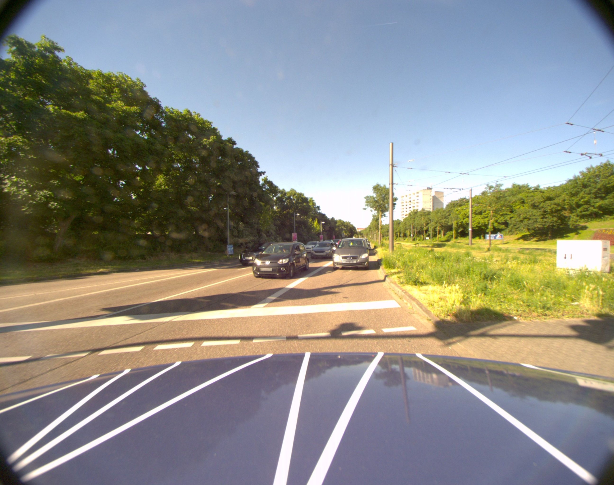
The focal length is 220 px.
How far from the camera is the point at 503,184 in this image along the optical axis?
24.5 metres

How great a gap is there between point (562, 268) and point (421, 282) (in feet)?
21.1

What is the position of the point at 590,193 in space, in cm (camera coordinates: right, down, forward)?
(4707, -850, 3595)

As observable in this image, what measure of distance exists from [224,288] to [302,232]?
45.2 meters

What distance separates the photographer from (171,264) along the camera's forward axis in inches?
583

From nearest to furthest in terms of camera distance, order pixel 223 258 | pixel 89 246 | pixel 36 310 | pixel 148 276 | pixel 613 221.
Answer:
pixel 36 310 < pixel 148 276 < pixel 89 246 < pixel 223 258 < pixel 613 221

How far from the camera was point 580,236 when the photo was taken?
111 feet

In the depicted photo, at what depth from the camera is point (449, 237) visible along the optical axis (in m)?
70.5

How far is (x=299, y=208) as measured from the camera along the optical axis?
133ft

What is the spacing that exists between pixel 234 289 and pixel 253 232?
24.6 m

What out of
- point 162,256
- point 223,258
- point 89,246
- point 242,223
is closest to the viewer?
point 89,246

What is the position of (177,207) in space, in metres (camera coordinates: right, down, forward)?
(-10.09, -2.90, 16.59)

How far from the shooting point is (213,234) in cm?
2429

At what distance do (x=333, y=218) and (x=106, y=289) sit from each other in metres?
69.0

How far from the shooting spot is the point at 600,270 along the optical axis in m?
7.22

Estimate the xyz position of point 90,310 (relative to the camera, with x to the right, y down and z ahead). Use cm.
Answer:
(-550, 166, 545)

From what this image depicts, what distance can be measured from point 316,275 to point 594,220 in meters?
55.2

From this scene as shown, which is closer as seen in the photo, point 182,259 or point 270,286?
point 270,286

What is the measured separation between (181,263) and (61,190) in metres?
6.91

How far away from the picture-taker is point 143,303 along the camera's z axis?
6067 mm

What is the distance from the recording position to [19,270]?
10.6 m

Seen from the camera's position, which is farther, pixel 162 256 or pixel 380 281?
pixel 162 256

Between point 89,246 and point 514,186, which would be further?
point 514,186
